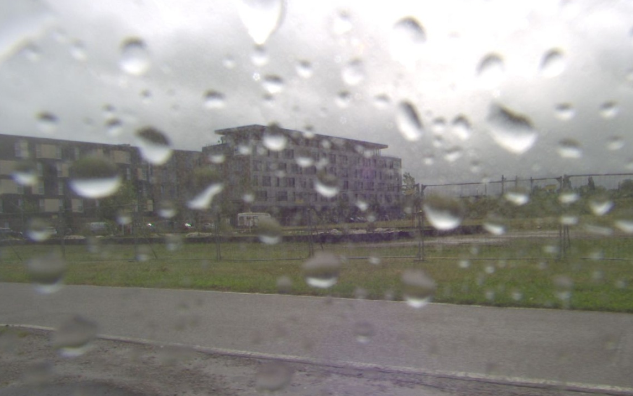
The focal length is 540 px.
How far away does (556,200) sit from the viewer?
12.0 m

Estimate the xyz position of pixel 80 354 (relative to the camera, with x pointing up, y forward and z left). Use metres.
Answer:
(-1.70, 6.22, 2.64)

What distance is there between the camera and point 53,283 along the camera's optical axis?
12.4 metres

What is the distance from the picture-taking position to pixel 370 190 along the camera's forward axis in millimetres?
14675

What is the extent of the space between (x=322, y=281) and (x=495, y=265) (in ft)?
13.3

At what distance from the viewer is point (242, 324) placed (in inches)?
282

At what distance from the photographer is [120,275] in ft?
43.0

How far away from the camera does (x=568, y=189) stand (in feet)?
40.0

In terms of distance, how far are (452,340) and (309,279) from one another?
5.19 m

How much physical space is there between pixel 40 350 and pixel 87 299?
3.76 meters

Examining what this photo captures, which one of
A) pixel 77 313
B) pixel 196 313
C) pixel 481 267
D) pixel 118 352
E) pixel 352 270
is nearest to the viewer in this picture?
pixel 118 352

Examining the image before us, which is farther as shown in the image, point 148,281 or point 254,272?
point 254,272

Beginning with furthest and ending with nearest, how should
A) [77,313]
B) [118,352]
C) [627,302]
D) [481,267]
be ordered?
[481,267]
[77,313]
[627,302]
[118,352]

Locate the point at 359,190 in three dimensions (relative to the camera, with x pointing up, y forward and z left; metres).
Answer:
(0.19, 14.83, -1.20)

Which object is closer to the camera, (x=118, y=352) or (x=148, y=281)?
(x=118, y=352)

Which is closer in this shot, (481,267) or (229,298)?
(229,298)

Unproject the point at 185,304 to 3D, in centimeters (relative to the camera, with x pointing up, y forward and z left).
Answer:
(-166, 885, 210)

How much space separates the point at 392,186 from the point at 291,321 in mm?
7868

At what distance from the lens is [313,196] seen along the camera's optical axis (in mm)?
15813

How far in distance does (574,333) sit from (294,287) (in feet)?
16.7

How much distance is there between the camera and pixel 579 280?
8.75 meters

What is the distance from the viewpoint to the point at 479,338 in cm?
568

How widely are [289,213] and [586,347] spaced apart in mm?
11503
